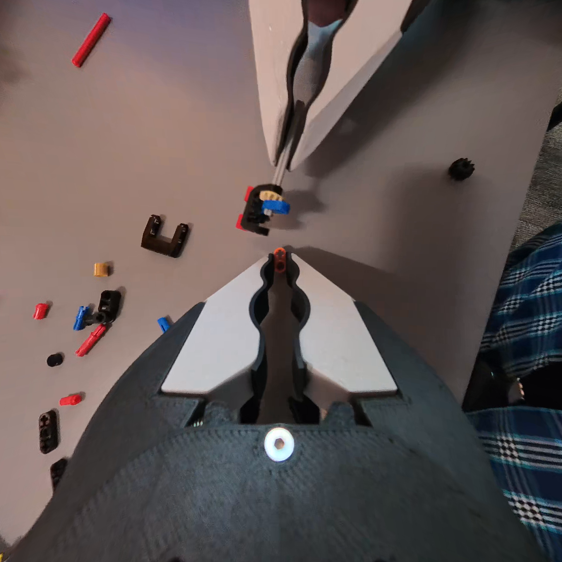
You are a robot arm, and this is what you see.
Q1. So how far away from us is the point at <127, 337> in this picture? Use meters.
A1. The point at <127, 337> sits about 0.152 m away.

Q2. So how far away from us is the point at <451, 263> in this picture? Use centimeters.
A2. Depth: 14.7 cm.

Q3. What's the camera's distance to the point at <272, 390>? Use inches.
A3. It's roughly 5.6 in from the lens.

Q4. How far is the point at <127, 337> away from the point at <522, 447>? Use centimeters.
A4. Roughly 20.5 cm in a straight line.

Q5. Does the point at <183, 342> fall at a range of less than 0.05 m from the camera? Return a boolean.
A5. false

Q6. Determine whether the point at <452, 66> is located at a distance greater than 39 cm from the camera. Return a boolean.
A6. false

